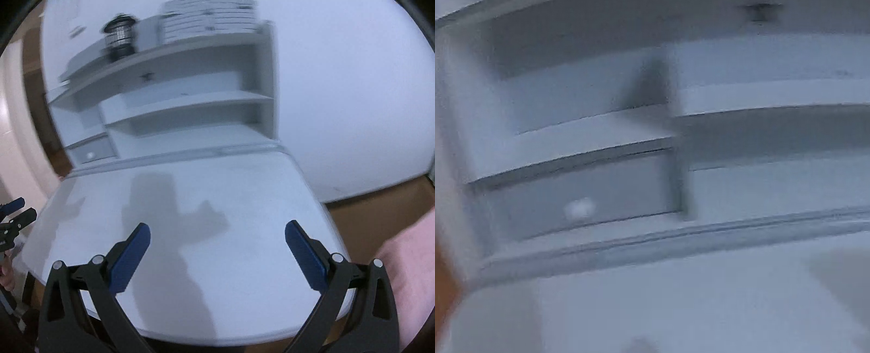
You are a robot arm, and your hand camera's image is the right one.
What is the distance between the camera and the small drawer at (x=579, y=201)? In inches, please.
17.8 in
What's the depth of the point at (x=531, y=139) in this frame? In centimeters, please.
50.9 cm
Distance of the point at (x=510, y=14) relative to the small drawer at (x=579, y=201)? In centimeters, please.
27.5 cm
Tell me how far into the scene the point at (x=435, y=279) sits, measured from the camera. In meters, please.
1.680 m
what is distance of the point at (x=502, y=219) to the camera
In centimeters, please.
46.9 cm
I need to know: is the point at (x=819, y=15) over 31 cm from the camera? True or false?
true
